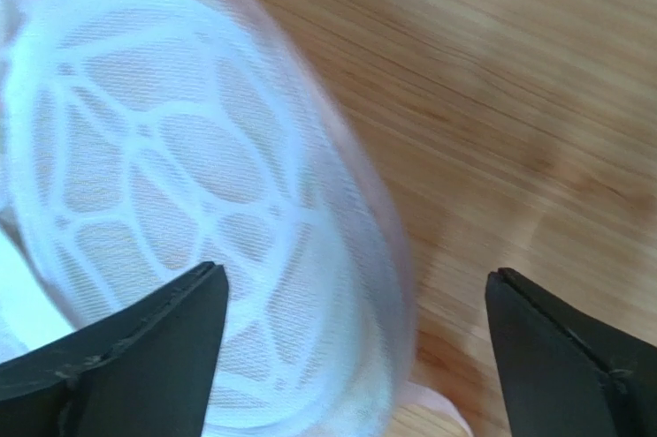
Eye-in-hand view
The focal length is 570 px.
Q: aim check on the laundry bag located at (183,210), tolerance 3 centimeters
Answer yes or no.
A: No
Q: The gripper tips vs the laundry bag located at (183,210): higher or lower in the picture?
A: Lower
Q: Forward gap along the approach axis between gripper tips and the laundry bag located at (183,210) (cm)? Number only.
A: 4.3
